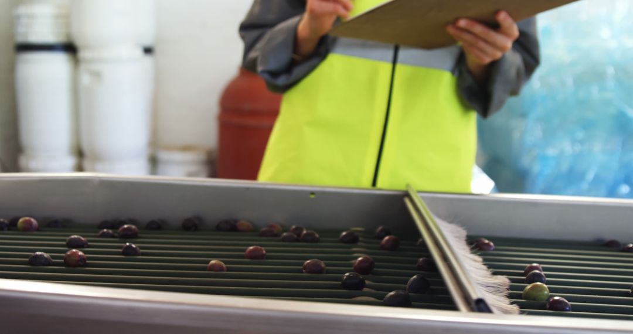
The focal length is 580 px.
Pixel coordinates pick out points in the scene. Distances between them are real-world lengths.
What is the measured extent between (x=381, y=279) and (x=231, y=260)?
0.75 feet

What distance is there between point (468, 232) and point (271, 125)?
1.72 meters

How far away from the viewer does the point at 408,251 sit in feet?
3.23

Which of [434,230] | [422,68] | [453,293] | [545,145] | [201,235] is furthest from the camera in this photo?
[545,145]

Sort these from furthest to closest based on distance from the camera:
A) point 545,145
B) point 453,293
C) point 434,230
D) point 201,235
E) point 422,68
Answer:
point 545,145, point 422,68, point 201,235, point 434,230, point 453,293

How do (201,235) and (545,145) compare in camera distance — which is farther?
(545,145)

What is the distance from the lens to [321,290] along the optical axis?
76 centimetres

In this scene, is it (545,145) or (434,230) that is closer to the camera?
(434,230)

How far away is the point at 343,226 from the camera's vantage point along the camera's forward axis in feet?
3.67

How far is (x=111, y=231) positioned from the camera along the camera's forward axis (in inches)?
40.1

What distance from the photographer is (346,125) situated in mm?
1401

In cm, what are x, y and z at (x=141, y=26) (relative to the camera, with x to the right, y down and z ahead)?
(-83, -67, 277)

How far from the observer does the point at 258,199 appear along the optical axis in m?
1.12

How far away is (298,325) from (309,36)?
96cm

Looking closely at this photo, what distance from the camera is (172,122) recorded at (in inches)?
129

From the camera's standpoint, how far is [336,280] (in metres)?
0.83

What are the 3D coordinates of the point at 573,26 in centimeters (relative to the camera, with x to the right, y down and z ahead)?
(107, -59, 243)

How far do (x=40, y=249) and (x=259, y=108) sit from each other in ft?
6.07

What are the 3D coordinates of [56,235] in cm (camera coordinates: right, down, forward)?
(-45, 12, 100)

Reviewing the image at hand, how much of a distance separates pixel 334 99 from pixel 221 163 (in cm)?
159

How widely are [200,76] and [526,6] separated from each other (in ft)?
7.99

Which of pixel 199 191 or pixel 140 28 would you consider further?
pixel 140 28

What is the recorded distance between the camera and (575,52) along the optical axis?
239cm
